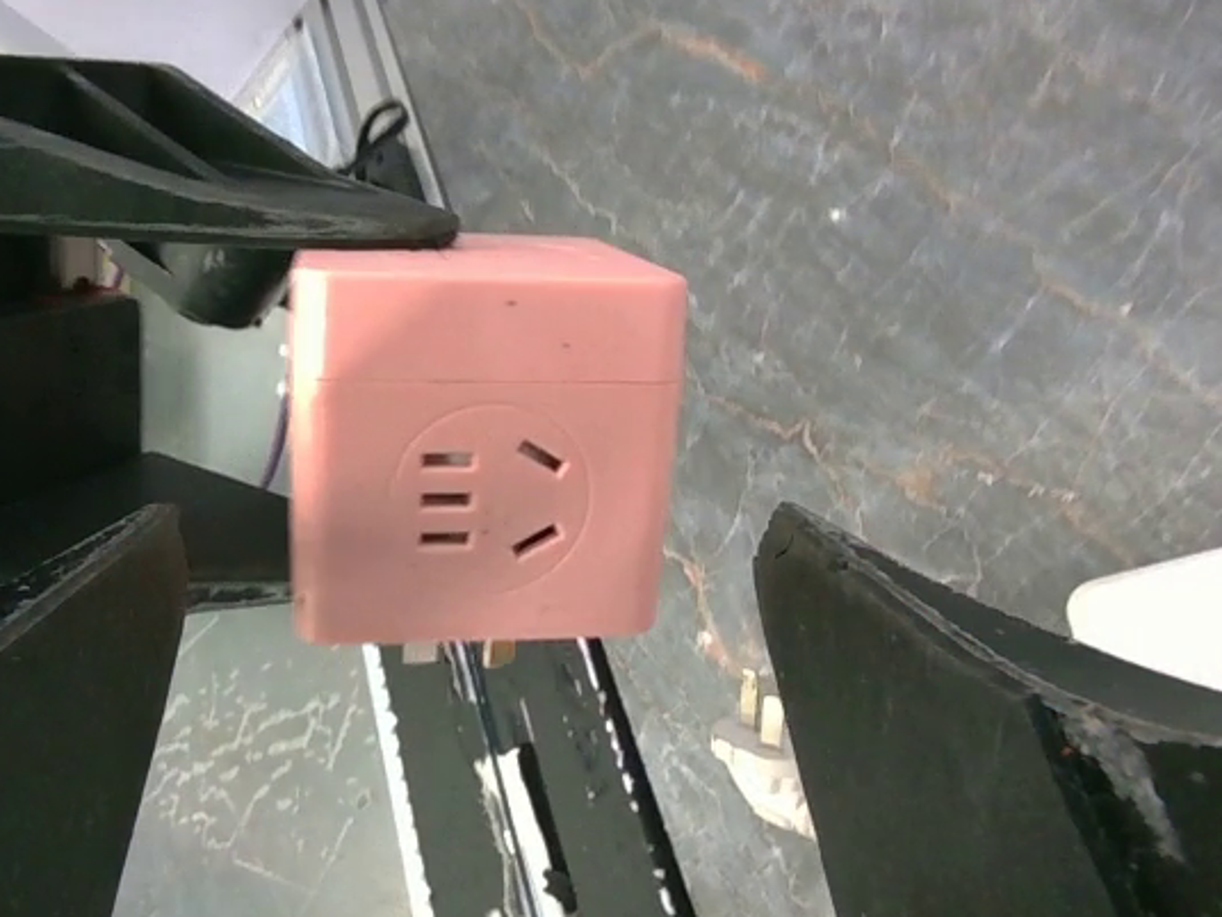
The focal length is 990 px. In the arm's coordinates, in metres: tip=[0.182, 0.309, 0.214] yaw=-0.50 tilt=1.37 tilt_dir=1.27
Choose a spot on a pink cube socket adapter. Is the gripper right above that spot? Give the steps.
Pink cube socket adapter: pixel (489, 368)
Spot straight below the gripper: (483, 526)
Error right in the image ≈ 0.013 m
Error up in the image ≈ 0.017 m
Image right, in the arm's axes = (cos(yaw), sin(yaw)) = (cos(-0.50), sin(-0.50)) = (0.878, -0.479)
Image up, in the arm's axes = (-sin(yaw), cos(yaw)) = (0.479, 0.878)
Move = error right × image right + error up × image up = 0.013 × (0.878, -0.479) + 0.017 × (0.479, 0.878) = (0.020, 0.009) m
Goal = tip + move = (0.182, 0.309) + (0.020, 0.009) = (0.202, 0.318) m
Length of the move = √(0.020² + 0.009²) = 0.022 m
Lined up (within 0.02 m)? 0.022 ≥ 0.02, so no
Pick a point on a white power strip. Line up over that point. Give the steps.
White power strip: pixel (1193, 619)
Spot straight below the gripper: (483, 526)
Error right in the image ≈ 0.060 m
Error up in the image ≈ 0.000 m
Image right, in the arm's axes = (cos(yaw), sin(yaw)) = (cos(-0.50), sin(-0.50)) = (0.878, -0.479)
Image up, in the arm's axes = (-sin(yaw), cos(yaw)) = (0.479, 0.878)
Move = error right × image right + error up × image up = 0.060 × (0.878, -0.479) + 0.000 × (0.479, 0.878) = (0.053, -0.029) m
Goal = tip + move = (0.182, 0.309) + (0.053, -0.029) = (0.235, 0.280) m
Length of the move = √(0.053² + (-0.029)²) = 0.060 m
Lined up before moving (within 0.02 m)? 0.060 ≥ 0.02, so no
